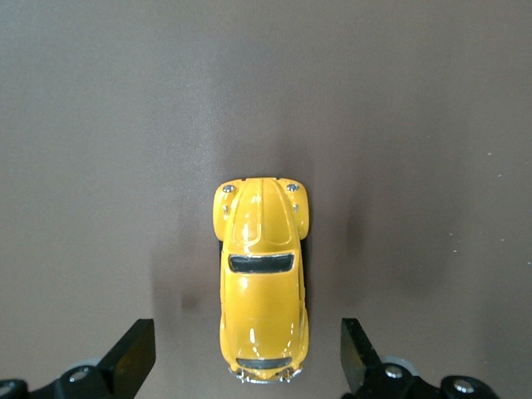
What distance is the car at (x=261, y=283) from the camera at? Tell me briefly.
=> I'd estimate 14.4 centimeters.
how to center the jaws on the car at (x=261, y=283)? left or right, up or down, how much
Tell me briefly.
=> Approximately 0.7 centimeters to the right and 2.8 centimeters up.
